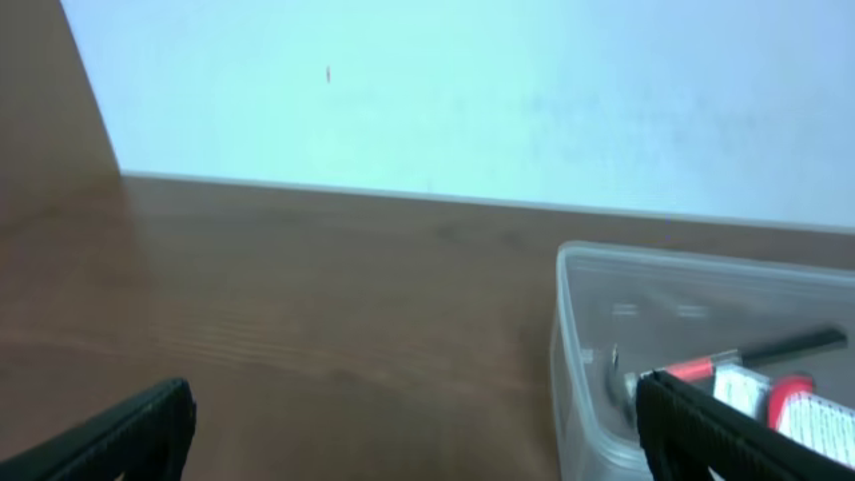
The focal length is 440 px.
<question>How far ahead of the fingertips, along the approach axis, is the hammer @ (823, 338)?</question>
<answer>About 19.1 cm.</answer>
<question>how far ahead of the gripper tips is the container @ (672, 306) along its axis</question>
<answer>23.0 cm or so.</answer>
<question>Which way should I jog the tool to line it up with the hammer @ (823, 338), left or right?</question>
<answer>The answer is right.</answer>
